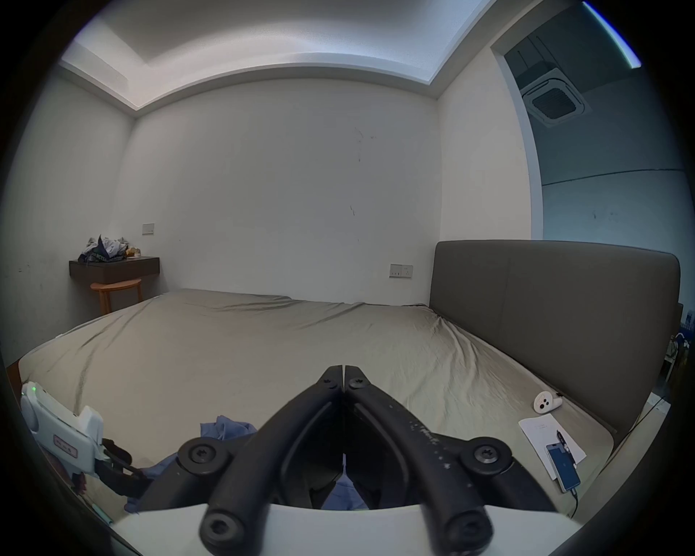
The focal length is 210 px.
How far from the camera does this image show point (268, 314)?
105.6cm

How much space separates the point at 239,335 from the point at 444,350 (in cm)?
86.5

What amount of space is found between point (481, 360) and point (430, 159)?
4.767 ft

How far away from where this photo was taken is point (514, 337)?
642 millimetres

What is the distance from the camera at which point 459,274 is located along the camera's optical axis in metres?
1.115

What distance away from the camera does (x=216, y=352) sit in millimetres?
603

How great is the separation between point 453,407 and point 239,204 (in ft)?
5.341

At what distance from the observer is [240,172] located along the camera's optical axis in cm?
125.8

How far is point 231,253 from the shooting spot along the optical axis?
1.341 metres

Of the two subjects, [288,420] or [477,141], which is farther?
[477,141]

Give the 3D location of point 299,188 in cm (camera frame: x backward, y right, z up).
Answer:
(-132.5, -33.7, 62.9)

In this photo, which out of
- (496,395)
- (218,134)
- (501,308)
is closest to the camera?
(496,395)

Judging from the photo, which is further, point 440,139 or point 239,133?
point 440,139

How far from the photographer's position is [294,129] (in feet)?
4.094

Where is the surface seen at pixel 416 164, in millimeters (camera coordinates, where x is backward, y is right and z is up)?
(-1366, 528, 880)

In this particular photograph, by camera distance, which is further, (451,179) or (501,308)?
(451,179)

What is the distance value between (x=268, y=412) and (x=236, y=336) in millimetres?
457

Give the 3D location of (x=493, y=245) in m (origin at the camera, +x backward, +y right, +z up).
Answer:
(-0.825, 0.704, 0.160)

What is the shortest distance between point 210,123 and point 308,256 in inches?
58.22

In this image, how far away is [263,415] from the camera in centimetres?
38.2

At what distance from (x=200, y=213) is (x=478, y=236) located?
1.922 meters

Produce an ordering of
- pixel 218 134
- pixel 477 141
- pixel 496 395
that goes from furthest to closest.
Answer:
pixel 218 134 > pixel 477 141 > pixel 496 395

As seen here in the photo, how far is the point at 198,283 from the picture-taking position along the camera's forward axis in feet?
4.408
